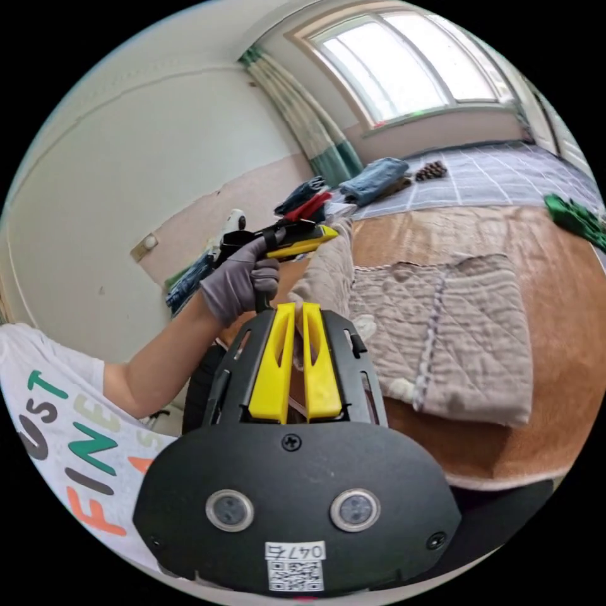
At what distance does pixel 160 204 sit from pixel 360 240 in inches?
53.47

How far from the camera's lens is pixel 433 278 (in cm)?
28.7

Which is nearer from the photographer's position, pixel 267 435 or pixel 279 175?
pixel 267 435

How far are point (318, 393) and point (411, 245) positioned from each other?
0.48 meters

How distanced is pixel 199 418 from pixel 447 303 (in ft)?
2.05

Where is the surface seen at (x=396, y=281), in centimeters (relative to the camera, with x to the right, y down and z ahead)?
(18.4, -5.5, 33.0)

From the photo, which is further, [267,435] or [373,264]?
[373,264]

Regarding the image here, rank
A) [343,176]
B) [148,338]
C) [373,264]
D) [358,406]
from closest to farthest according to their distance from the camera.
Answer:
[358,406] → [373,264] → [148,338] → [343,176]

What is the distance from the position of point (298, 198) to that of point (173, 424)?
5.880 ft

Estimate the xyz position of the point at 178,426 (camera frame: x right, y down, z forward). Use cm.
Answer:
(-103.7, 95.5, 103.3)

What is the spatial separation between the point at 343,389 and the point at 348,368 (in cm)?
1.1

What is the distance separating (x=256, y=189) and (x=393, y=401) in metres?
1.76

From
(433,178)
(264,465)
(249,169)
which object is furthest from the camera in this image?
(249,169)

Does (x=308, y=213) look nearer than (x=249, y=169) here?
Yes

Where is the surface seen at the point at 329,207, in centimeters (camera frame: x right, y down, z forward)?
(12.3, -52.9, 83.6)

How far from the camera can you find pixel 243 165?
4.041 feet

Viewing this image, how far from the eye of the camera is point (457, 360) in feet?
0.55

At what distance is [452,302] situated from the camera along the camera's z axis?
22.5 centimetres

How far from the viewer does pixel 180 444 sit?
39 millimetres

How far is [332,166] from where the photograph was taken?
1566 mm

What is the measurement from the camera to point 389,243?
0.46 meters

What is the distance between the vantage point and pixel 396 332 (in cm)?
25.5

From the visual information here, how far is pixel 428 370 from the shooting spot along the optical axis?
188 mm
